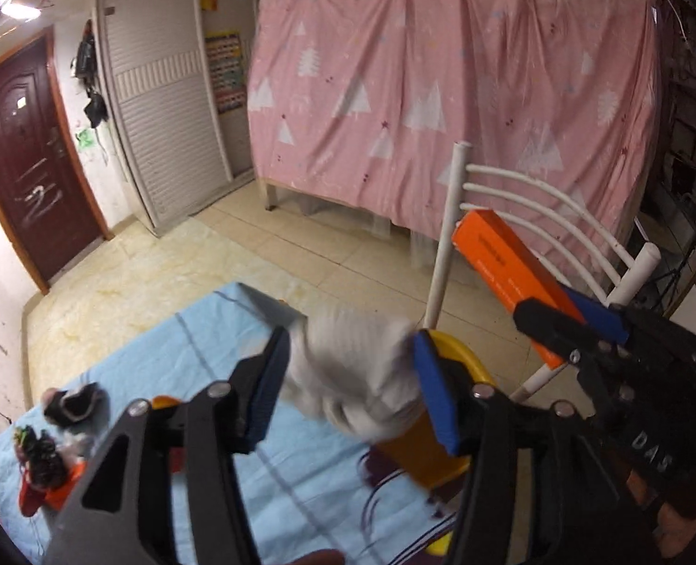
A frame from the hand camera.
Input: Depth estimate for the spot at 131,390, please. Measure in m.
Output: approximately 0.225 m
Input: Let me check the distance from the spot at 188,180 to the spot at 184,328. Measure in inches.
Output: approximately 78.1 in
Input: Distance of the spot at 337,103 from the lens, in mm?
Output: approximately 1170 mm
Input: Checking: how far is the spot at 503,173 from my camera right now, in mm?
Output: approximately 370 mm
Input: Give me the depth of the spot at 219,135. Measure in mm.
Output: approximately 1825 mm
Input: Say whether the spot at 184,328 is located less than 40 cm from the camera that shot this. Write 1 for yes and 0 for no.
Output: 1
